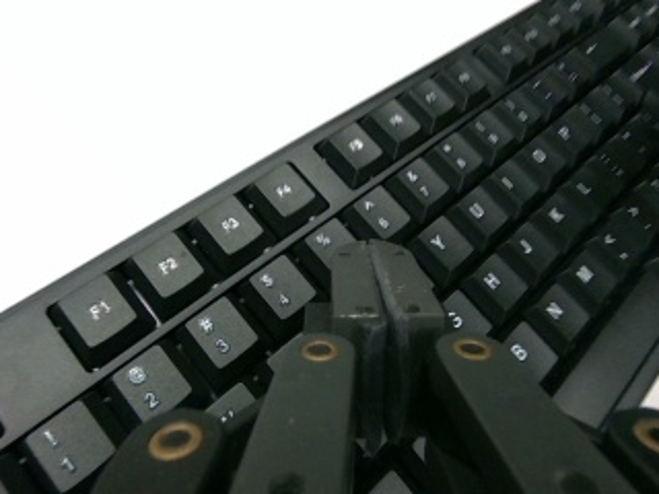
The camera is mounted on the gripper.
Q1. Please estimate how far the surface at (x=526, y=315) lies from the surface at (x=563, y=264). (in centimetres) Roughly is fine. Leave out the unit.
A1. 3

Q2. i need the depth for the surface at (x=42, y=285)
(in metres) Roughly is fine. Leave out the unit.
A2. 0.12

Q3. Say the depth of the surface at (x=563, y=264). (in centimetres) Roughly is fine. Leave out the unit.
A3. 14

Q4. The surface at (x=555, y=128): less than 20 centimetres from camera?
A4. yes

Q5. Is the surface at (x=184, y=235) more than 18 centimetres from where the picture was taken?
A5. no

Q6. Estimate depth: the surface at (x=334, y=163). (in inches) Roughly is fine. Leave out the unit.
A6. 5

